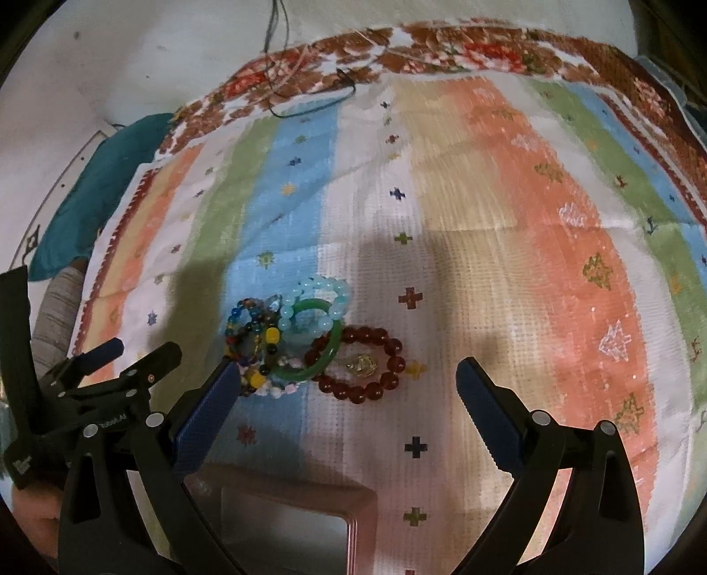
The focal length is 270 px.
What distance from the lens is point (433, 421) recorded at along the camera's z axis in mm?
168

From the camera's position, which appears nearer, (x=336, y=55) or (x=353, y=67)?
(x=353, y=67)

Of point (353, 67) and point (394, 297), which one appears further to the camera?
point (353, 67)

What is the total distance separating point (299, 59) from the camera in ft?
1.831

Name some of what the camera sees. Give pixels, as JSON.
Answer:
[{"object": "multicoloured bracelets", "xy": [251, 335]}]

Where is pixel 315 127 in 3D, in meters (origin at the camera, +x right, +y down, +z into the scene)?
(-0.061, -0.266, 0.390)

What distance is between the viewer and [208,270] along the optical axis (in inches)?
11.88

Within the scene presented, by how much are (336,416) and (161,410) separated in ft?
0.678

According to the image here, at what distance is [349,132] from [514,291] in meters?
0.314

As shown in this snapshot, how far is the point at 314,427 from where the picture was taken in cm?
19.0

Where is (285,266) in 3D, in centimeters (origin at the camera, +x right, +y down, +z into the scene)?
(-6.7, -2.3, 26.7)

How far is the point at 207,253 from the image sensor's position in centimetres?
31.8

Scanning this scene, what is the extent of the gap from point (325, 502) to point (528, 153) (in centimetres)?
40.0

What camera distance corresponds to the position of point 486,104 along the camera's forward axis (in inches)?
12.91

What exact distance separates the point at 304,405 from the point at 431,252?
0.547 feet

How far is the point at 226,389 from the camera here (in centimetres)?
9.4

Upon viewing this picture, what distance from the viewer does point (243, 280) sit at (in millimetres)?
277
